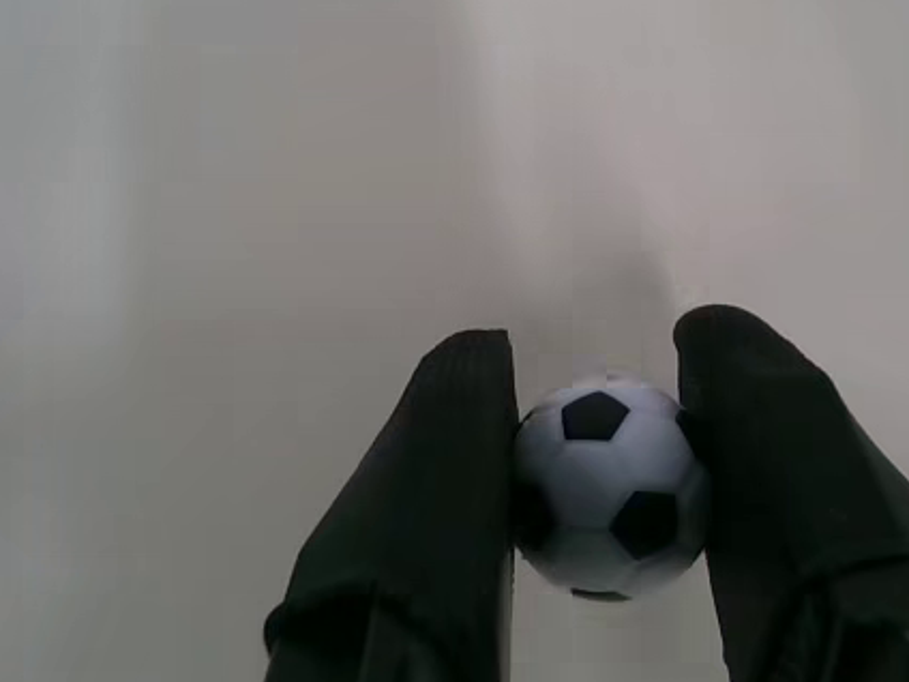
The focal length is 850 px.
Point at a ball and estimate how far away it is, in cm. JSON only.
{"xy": [605, 513], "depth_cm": 7.8}
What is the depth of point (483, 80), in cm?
13.8
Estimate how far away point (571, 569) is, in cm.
8.0
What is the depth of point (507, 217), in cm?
12.9
